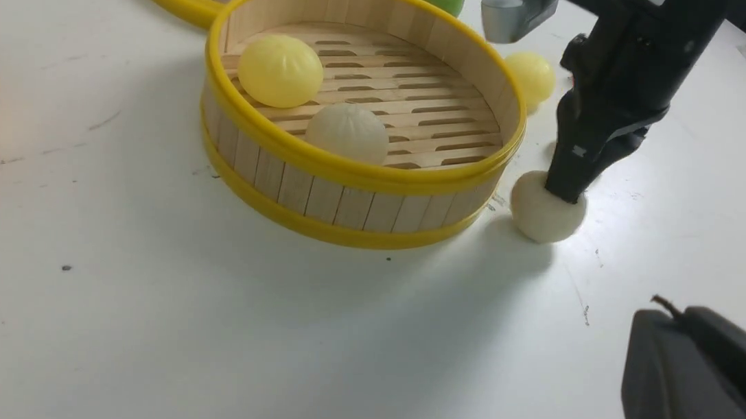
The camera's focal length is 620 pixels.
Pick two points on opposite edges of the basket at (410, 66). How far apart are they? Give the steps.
Real size ~ 19.9 cm
Edges: (205, 85), (518, 145)
Size in the image = sqrt((518 - 205)**2 + (145 - 85)**2) = 319 px
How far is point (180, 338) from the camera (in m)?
0.32
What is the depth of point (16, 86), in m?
0.40
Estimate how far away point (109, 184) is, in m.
0.37
